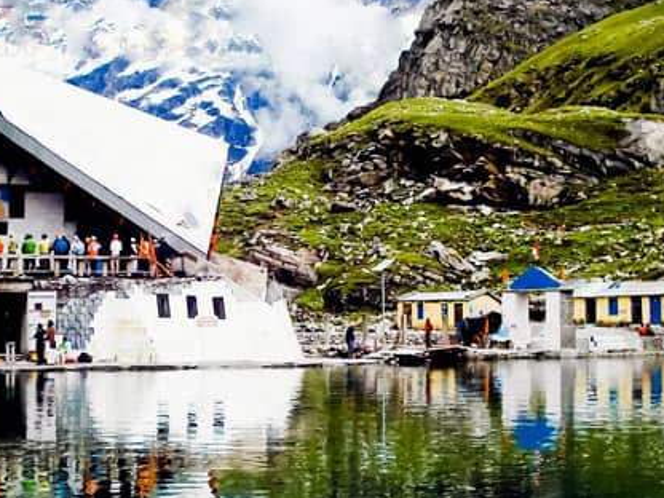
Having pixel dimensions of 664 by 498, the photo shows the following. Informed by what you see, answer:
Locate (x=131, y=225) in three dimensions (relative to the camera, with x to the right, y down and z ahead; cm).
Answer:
(-778, -90, 6132)

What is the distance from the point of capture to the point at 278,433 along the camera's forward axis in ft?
91.4

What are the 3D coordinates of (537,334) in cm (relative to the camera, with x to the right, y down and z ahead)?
(975, 406, 7666)

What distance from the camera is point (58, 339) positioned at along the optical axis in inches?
2114

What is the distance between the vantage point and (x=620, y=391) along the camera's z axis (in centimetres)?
4212

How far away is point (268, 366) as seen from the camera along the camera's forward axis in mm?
54469

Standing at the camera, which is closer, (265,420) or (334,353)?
(265,420)

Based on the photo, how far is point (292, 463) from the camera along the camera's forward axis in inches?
902

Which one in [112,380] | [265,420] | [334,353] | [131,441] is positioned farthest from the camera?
[334,353]

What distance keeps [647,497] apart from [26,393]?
21.9 meters

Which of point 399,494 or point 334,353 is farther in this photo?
point 334,353

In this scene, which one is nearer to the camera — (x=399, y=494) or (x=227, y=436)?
(x=399, y=494)

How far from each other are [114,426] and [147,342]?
85.5ft

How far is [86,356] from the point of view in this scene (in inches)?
2112

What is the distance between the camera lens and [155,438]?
26.5 m

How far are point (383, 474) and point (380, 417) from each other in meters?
10.4

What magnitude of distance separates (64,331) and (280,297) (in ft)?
36.5

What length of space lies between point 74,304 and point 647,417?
26.6 m

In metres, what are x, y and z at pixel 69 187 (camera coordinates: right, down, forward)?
(-10.20, -2.38, 61.18)

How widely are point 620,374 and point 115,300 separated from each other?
56.3 feet

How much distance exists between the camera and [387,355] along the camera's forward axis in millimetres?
64288

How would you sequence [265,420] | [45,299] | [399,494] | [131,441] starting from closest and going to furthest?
[399,494] → [131,441] → [265,420] → [45,299]

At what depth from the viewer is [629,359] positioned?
68.3 metres
